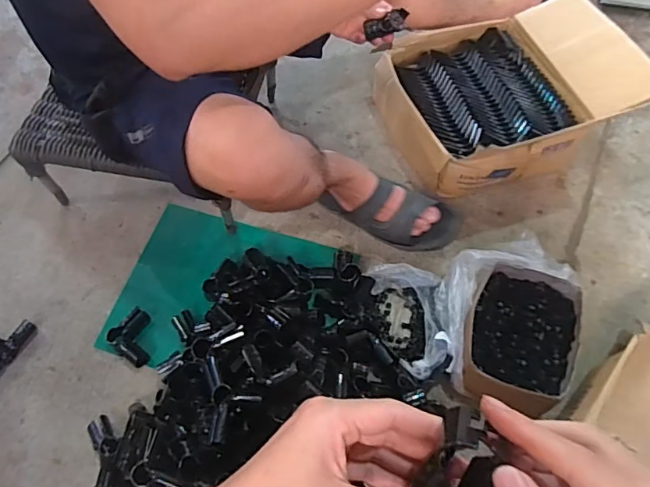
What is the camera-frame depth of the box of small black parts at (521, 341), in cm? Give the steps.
Opposite edges: (528, 269), (528, 416)
Real span across the view ≈ 23.3 cm
Apparent span = 416 - 269 = 147 px
Focal length ≈ 500 px
Depth = focal length * real span / apparent span = 500 * 23.3 / 147 = 79.3 cm
